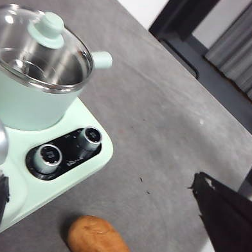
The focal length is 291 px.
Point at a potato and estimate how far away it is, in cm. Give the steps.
Pixel: (98, 241)
Edges: (67, 241), (124, 241)
Apparent size = 124 - 67 = 57 px
Actual size ≈ 7.5 cm
Depth = focal length · actual size / apparent size = 291 · 7.5 / 57 = 38.3 cm
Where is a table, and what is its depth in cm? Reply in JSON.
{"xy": [161, 120], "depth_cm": 69.6}
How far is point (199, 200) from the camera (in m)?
0.116
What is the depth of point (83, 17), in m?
0.837
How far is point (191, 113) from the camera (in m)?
0.791
